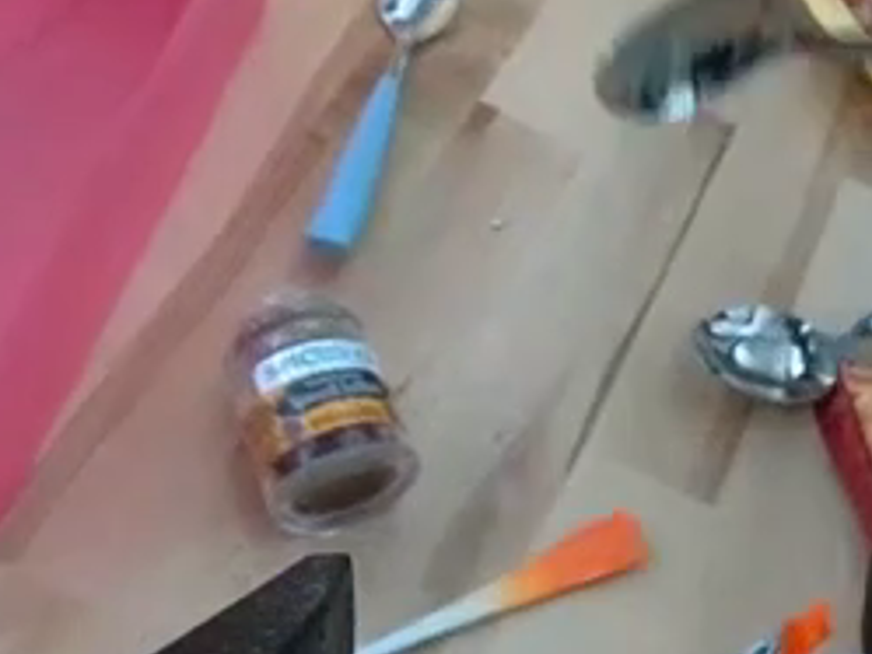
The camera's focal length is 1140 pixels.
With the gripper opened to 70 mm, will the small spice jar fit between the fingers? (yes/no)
yes
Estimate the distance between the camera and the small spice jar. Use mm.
287 mm
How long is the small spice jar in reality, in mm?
65 mm
